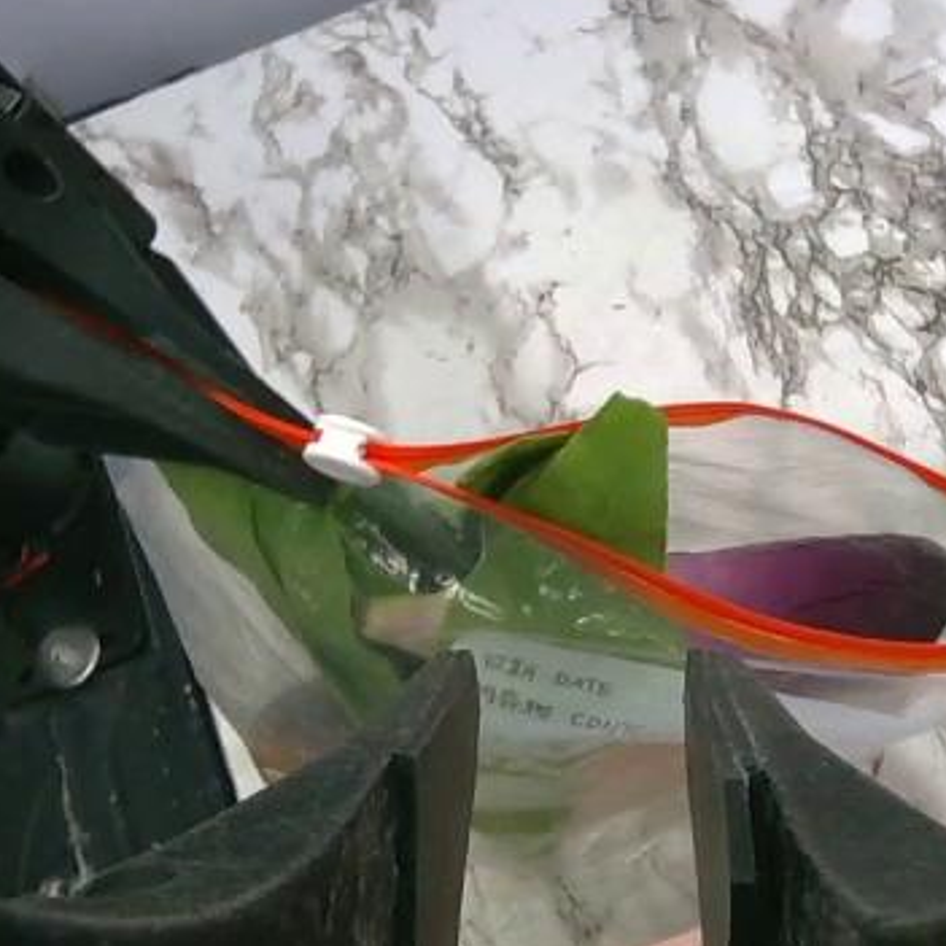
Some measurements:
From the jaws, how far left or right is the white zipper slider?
left: 52mm
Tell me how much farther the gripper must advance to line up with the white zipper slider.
70mm
